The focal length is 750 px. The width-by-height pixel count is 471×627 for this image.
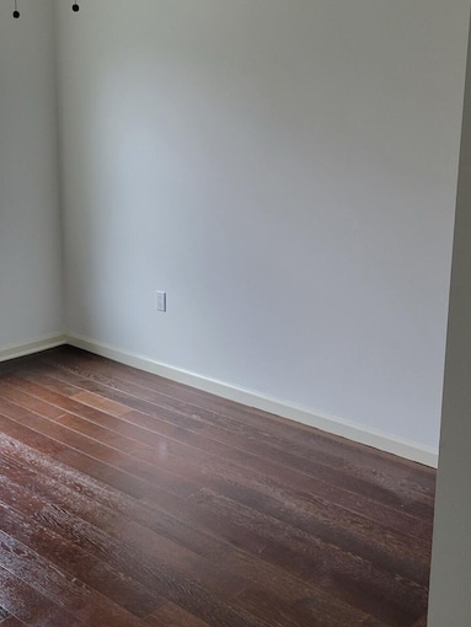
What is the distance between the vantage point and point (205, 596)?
102 inches

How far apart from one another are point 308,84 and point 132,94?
127 centimetres

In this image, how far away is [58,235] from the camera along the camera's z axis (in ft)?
16.7

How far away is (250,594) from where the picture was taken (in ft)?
8.57

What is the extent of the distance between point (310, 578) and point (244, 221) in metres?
1.97

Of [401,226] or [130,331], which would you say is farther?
[130,331]

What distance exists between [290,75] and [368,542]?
2.20m

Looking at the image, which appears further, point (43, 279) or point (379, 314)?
point (43, 279)

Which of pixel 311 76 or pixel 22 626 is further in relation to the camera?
pixel 311 76

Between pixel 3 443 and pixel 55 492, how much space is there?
609 millimetres

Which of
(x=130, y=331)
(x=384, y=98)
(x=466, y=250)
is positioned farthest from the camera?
(x=130, y=331)

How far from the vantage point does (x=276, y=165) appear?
3831 mm

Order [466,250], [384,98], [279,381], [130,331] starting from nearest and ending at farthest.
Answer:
[466,250]
[384,98]
[279,381]
[130,331]

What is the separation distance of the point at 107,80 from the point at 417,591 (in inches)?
132

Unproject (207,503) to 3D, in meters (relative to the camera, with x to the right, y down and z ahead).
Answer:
(-0.12, 0.80, 3.20)

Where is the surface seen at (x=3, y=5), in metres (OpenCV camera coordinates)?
(-1.42, -1.88, 4.43)

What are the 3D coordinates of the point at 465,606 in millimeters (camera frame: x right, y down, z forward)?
(470, 600, 1579)

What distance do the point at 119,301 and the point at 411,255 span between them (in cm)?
209

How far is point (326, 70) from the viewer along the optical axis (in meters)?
3.55

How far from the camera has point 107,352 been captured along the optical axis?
16.3 feet

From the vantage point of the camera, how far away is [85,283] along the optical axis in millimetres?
5034

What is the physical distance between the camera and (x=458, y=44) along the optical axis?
10.3 ft

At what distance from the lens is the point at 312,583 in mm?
2686
